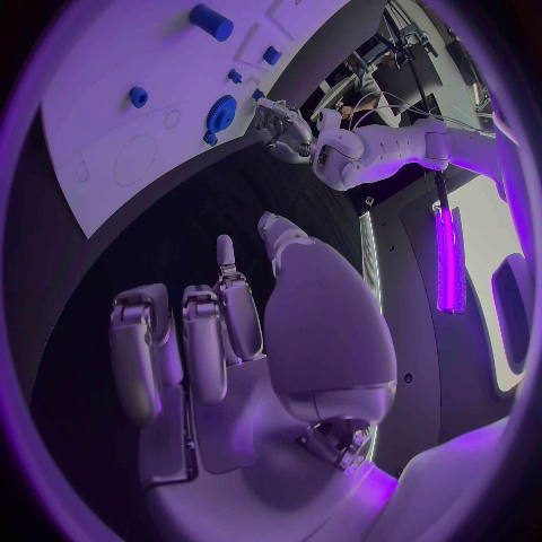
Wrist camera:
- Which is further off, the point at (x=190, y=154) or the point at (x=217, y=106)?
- the point at (x=190, y=154)
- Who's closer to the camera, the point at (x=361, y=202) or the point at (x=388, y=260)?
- the point at (x=388, y=260)
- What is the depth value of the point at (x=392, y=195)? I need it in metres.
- 1.99 m
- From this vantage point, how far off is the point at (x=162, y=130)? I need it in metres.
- 0.13 m
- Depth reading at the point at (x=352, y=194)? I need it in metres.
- 2.37 m
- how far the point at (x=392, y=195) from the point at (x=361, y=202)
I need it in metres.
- 0.58 m
